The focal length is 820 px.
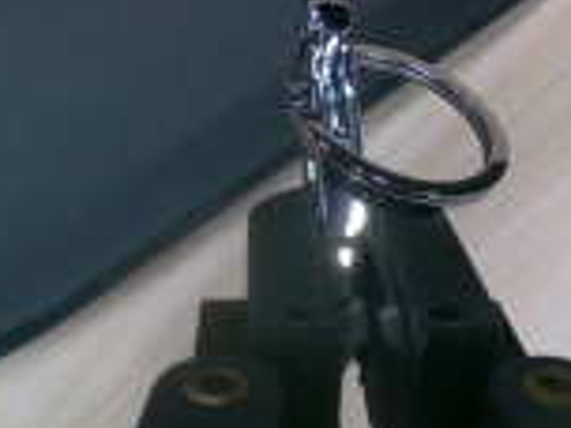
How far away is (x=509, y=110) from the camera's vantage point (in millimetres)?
216

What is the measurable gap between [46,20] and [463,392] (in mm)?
153

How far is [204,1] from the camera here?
203 mm

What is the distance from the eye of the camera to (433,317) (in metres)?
0.082

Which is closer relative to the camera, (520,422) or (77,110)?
(520,422)

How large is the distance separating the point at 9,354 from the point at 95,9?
0.286 feet

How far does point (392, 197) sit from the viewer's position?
0.097m

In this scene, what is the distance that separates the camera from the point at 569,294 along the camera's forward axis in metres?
0.220

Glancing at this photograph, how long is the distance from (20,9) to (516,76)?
0.419 ft

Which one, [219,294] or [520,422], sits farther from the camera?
[219,294]

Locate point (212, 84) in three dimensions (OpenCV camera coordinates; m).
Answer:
(-0.018, -0.032, 0.204)

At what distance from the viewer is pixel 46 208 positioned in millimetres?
198

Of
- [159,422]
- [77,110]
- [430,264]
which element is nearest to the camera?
[159,422]

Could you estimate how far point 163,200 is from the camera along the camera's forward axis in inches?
7.97

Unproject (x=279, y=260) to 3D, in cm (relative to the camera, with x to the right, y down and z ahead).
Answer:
(-0.1, 0.5, 9.1)

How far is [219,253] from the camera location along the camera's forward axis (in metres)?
0.205

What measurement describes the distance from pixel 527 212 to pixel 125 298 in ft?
0.351
